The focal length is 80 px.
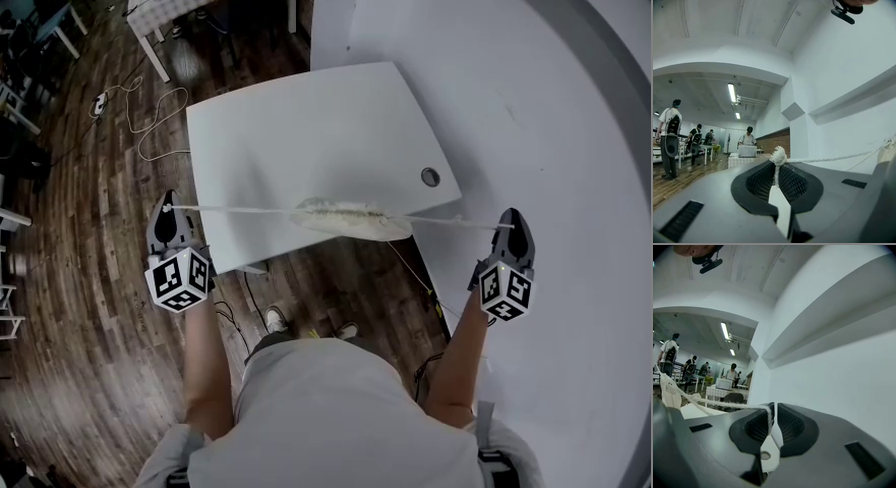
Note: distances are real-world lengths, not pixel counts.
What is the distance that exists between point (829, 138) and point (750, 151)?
5.289ft

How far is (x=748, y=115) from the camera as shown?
592.1 cm

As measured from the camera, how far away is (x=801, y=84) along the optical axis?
3.625 ft

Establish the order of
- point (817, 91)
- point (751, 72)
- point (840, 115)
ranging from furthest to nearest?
point (751, 72)
point (817, 91)
point (840, 115)

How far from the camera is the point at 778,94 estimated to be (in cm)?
232.7

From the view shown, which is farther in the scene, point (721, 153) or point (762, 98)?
point (721, 153)

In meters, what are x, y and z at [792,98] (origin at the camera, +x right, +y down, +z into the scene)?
(0.248, -0.318, 1.015)

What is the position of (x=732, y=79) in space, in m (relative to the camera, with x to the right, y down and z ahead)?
(-1.657, -1.664, 2.508)

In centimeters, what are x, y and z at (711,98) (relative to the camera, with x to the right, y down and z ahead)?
(-393.5, -146.0, 381.7)

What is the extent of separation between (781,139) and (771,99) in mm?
1775

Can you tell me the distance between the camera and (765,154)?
7.202 ft

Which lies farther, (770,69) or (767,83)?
(767,83)

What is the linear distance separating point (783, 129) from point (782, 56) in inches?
65.13

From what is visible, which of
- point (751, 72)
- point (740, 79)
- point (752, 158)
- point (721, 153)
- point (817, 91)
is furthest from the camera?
point (721, 153)

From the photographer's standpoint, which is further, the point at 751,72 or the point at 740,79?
the point at 740,79

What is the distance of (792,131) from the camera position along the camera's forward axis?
1.209 m

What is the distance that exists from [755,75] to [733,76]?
6.545 ft

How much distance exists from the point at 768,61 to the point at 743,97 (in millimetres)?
2193

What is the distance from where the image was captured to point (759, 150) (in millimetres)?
3737

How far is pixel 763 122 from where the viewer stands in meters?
3.868

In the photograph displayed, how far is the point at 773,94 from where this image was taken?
281.0 centimetres

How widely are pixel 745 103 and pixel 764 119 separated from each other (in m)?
1.211

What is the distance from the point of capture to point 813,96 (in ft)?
2.893
